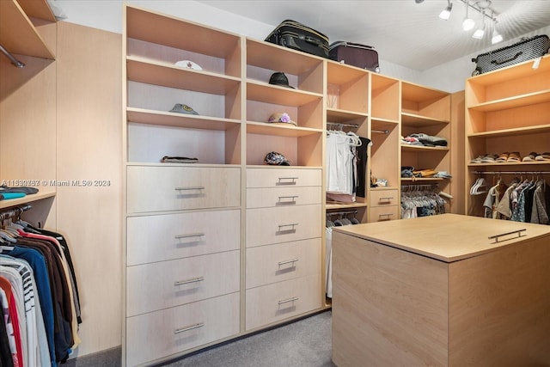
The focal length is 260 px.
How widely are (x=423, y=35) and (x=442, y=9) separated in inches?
17.4

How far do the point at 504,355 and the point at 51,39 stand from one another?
10.00 ft

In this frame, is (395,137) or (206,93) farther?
(395,137)

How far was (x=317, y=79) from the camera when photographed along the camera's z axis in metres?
2.34

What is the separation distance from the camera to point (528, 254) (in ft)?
4.21

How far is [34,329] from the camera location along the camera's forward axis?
101 cm

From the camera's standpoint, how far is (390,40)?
2795 mm

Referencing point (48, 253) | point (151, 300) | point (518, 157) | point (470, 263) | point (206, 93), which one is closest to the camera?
point (470, 263)

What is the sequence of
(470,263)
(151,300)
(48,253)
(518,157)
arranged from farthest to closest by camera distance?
(518,157) > (151,300) > (48,253) > (470,263)

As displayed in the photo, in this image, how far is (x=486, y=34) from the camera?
2.68m

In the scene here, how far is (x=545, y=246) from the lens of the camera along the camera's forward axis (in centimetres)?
137

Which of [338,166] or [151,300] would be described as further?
[338,166]

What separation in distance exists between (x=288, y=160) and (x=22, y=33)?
1.94 m

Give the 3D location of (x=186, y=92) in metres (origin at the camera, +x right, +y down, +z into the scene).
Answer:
(-0.71, -0.73, 2.11)

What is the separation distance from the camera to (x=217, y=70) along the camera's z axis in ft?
7.23

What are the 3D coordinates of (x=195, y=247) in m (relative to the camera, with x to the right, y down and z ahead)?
(-0.54, 0.44, 1.78)

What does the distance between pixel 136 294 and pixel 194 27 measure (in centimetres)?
176

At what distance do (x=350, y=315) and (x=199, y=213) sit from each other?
1.11 m

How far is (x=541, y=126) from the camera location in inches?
90.2

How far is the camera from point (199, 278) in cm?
178

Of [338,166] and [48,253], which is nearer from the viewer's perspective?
[48,253]

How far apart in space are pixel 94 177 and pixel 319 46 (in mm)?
2041

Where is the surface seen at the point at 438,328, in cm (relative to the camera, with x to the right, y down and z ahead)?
(63, 56, 102)
